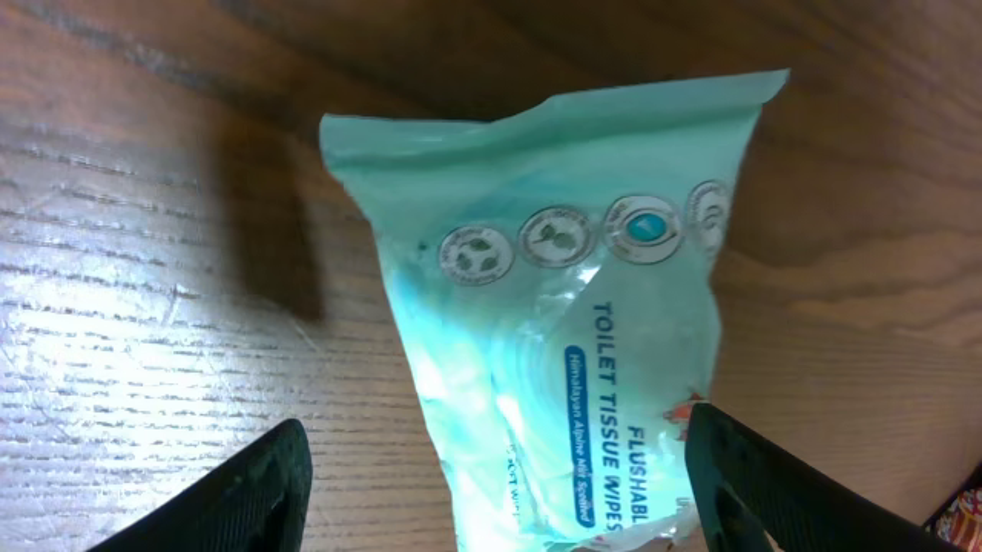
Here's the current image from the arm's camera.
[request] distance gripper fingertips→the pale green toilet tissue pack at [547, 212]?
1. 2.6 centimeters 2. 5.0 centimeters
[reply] 2. 5.0 centimeters
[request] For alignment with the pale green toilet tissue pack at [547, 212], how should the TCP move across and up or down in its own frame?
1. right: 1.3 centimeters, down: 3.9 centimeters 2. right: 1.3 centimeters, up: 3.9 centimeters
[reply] 2. right: 1.3 centimeters, up: 3.9 centimeters
